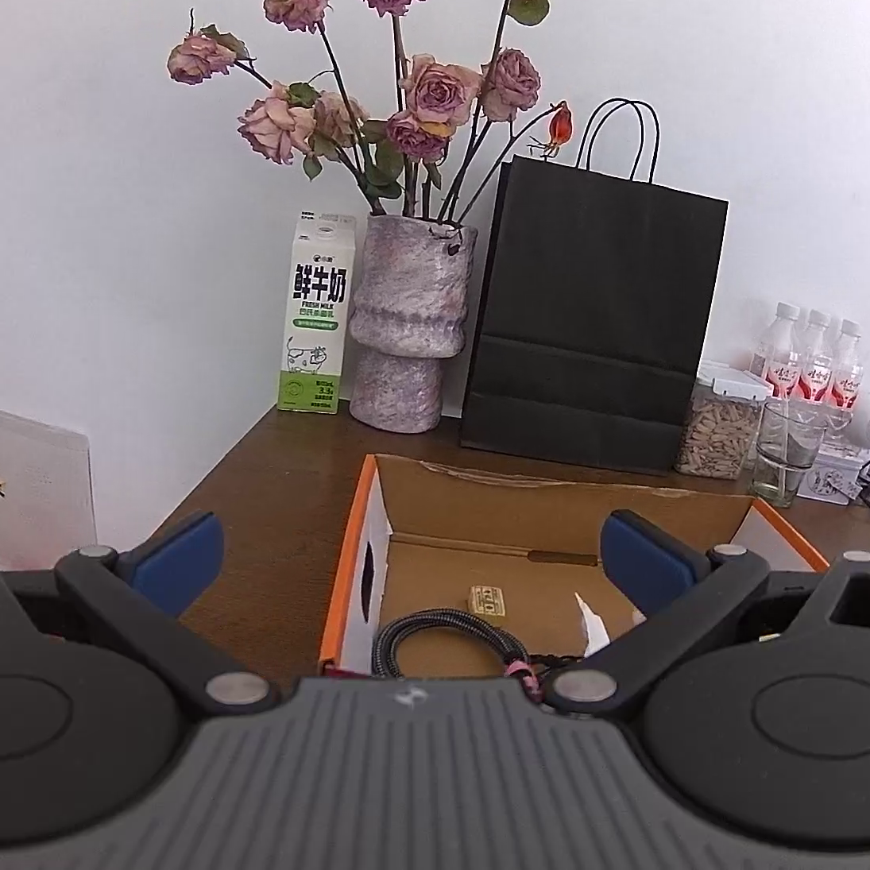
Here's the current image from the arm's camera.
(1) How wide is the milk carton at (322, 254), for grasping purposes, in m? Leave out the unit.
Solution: 0.069
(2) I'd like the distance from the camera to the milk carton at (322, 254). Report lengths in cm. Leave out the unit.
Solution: 65.7
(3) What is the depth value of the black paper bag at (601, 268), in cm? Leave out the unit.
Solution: 62.1
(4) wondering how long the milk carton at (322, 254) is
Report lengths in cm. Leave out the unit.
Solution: 23.1
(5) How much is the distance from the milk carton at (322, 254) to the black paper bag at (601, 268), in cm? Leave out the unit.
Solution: 30.9
